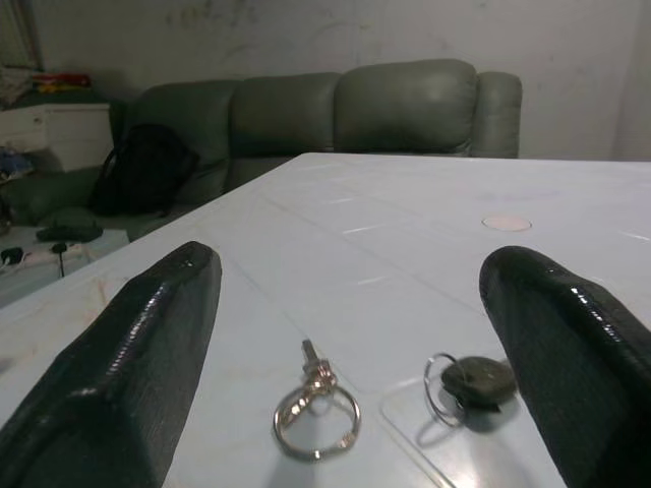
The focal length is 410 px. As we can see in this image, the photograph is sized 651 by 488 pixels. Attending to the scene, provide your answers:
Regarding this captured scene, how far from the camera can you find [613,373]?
2.41 inches

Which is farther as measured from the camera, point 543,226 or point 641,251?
point 543,226

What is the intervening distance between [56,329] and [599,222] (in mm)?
529

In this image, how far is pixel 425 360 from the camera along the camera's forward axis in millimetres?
249

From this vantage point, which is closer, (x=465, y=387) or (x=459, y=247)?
(x=465, y=387)

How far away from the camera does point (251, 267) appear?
0.384m

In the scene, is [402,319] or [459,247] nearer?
[402,319]

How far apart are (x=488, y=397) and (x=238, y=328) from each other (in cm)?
16.7

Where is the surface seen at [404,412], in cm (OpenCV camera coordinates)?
(4.1, 8.8, 21.2)

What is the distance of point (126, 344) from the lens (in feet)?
0.202

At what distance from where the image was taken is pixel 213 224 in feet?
1.656

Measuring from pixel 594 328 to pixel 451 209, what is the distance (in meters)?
0.470

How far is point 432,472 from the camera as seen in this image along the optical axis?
18.1 cm

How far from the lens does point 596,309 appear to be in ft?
0.224

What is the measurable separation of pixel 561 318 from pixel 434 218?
432 mm

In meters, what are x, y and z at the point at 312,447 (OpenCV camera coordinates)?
(-0.006, 0.098, 0.196)

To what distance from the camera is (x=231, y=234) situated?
471 millimetres

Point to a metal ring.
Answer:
(315, 404)
